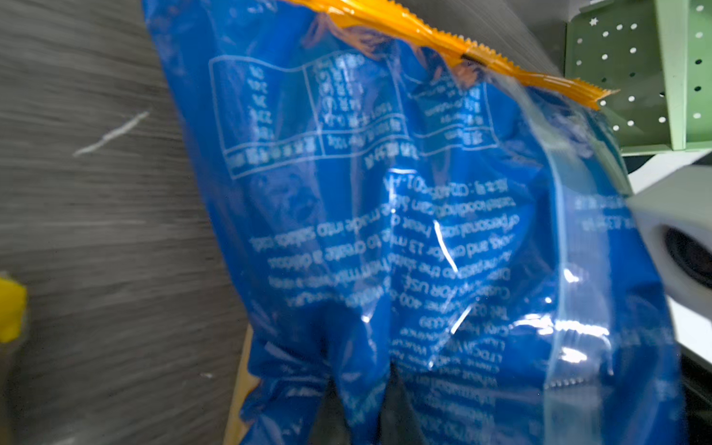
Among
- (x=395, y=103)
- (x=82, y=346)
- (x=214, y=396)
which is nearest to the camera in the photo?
(x=395, y=103)

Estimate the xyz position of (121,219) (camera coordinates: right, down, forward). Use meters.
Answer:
(-0.072, -0.001, 0.101)

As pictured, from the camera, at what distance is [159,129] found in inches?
4.13

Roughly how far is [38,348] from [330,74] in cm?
10.5

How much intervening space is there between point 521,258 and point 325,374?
5.6 centimetres

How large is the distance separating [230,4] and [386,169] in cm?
5.0

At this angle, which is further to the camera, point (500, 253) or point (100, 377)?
point (100, 377)

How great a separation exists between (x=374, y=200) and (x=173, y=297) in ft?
0.272

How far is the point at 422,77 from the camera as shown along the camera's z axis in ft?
0.284

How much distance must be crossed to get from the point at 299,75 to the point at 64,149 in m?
0.070

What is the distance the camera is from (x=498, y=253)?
78mm

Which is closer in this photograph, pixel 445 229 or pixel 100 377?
pixel 445 229

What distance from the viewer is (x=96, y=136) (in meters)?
0.094

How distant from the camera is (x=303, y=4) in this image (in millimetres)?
82

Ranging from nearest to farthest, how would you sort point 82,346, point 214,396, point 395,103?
point 395,103, point 82,346, point 214,396

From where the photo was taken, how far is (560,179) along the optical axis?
0.258 ft

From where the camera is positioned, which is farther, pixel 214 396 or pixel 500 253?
pixel 214 396

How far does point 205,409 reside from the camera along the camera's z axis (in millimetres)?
127

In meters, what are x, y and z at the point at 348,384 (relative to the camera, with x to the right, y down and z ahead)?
(-0.001, 0.034, 0.074)

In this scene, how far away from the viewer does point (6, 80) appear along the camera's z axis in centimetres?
8.1

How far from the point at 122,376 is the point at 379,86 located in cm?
11.4

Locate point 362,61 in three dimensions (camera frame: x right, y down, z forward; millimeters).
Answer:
(2, -36, 75)

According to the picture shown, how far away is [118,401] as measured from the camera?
0.350 ft
